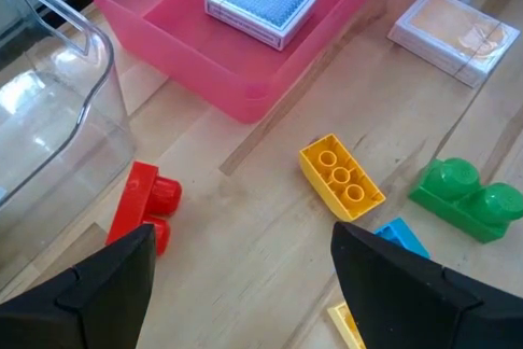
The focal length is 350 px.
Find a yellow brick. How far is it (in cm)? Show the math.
Position in the image: (341, 177)
Endpoints: (310, 144), (365, 213)
Size in the image = √((365 − 310)² + (213 − 144)²) = 88 px
Physical size ≈ 6.4 cm
Depth = focal length × physical size ÷ size in the image = 350 × 6.4 ÷ 88 = 25.5 cm
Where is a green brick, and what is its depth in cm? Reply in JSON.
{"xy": [467, 197], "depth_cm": 24.5}
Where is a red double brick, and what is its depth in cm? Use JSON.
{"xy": [141, 203], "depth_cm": 24.3}
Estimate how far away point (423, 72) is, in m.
0.320
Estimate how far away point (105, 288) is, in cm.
6.8
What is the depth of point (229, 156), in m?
0.290
